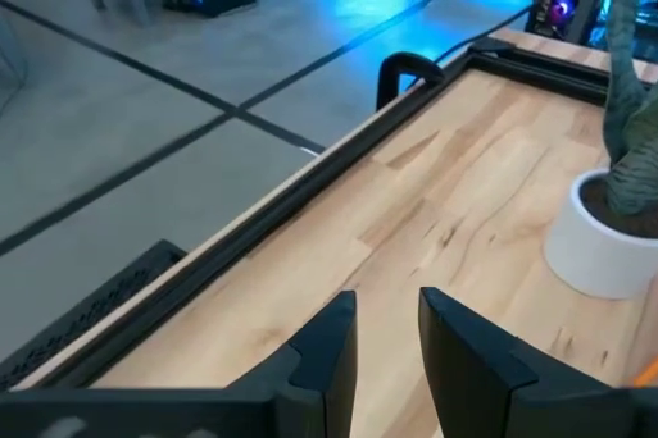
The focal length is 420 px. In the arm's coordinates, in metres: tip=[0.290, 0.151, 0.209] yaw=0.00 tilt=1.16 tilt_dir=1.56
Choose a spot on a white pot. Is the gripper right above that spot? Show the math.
White pot: pixel (613, 237)
Going straight down, the gripper lands: below the picture
Offset right in the picture ≈ 0.198 m
Offset up in the picture ≈ 0.163 m
Picture right, in the arm's axes = (cos(yaw), sin(yaw)) = (cos(0.00), sin(0.00)) = (1.000, 0.000)
Picture up, in the arm's axes = (-sin(yaw), cos(yaw)) = (0.000, 1.000)
Move = offset right × picture right + offset up × picture up = 0.198 × (1.000, 0.000) + 0.163 × (0.000, 1.000) = (0.198, 0.163) m
Goal = tip + move = (0.290, 0.151) + (0.198, 0.163) = (0.488, 0.314) m
Length of the move = √(0.198² + 0.163²) = 0.256 m
Lined up (within 0.02 m)? 0.256 ≥ 0.02, so no
